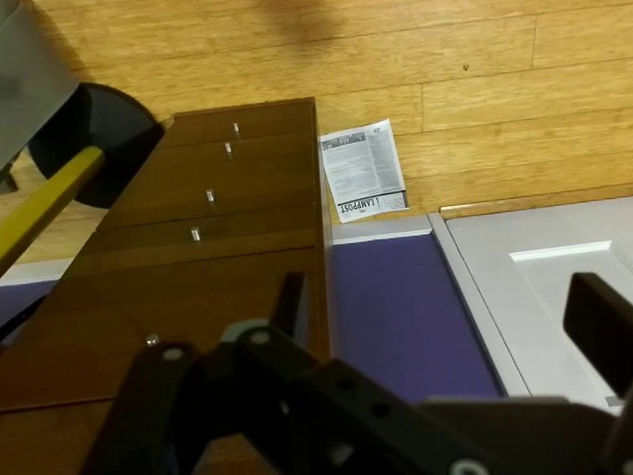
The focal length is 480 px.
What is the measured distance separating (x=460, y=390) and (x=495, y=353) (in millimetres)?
124

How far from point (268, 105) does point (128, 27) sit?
14.62 inches

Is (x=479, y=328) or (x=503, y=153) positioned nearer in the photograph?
(x=479, y=328)

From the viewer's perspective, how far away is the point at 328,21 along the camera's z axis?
1.20 m

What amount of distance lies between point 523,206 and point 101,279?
1.24 m

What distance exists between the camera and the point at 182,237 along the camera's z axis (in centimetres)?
72.9

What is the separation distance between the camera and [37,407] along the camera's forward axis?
1.567ft

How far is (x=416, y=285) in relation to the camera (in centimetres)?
121.8

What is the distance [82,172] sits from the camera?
119.4 cm

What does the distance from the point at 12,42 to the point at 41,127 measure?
228 millimetres

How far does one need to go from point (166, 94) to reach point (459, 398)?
1.02 meters

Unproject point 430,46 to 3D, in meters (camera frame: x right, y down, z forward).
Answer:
(0.293, -0.491, 1.232)

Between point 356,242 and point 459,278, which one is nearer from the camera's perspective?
point 459,278

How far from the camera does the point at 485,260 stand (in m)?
1.28

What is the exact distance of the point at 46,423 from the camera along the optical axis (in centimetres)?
45.8

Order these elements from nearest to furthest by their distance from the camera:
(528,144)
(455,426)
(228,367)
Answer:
(455,426)
(228,367)
(528,144)

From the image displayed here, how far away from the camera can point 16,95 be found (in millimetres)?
1128

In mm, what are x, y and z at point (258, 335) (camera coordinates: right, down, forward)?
(-14, 24, 117)

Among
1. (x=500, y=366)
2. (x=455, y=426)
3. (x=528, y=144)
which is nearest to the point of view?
(x=455, y=426)

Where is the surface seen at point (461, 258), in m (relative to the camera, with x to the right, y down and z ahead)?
(0.392, 0.058, 1.290)

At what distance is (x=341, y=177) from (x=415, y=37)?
422mm

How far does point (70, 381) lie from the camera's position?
500 millimetres

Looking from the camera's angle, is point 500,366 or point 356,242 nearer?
point 500,366
